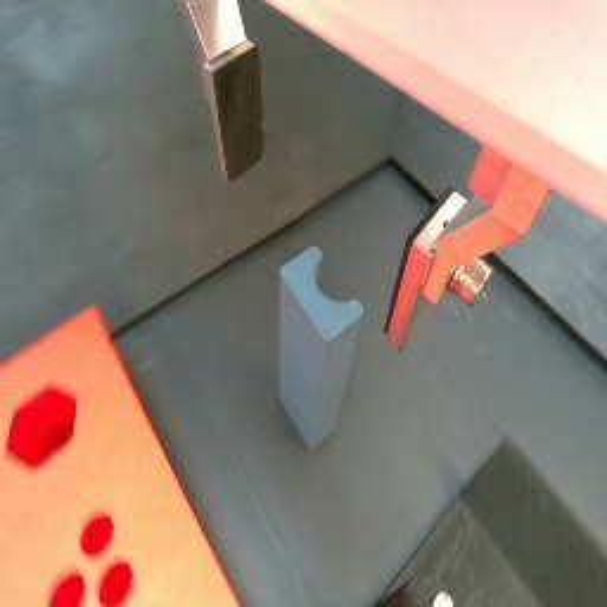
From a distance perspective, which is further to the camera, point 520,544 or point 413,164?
point 413,164

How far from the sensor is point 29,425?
20.1 centimetres

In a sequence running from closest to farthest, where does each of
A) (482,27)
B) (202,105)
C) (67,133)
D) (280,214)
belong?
(482,27), (67,133), (202,105), (280,214)

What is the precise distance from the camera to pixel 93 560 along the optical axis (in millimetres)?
164

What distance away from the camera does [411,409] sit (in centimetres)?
25.9

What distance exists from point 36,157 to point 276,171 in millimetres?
172

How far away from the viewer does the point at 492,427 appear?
0.26m

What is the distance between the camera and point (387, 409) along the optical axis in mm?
258

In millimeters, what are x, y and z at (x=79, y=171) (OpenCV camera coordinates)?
(-148, -67, 250)

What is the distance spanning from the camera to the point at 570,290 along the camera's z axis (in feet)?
0.94

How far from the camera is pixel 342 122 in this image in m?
0.34

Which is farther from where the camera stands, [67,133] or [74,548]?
[67,133]

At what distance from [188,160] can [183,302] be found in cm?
8.3

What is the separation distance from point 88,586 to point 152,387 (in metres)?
0.11

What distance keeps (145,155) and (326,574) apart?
0.794 ft

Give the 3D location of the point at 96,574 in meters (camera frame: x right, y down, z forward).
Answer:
(-0.089, 0.090, 0.162)

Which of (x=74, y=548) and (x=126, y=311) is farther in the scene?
(x=126, y=311)

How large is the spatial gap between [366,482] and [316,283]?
109 mm

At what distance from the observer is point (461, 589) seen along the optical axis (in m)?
0.20

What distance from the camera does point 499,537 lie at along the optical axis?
213 mm

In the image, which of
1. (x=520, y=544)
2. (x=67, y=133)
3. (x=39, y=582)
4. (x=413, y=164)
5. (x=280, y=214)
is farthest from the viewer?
(x=413, y=164)

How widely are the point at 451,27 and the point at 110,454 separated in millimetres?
196

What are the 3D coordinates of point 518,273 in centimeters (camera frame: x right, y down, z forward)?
(18.4, -1.9, 30.6)
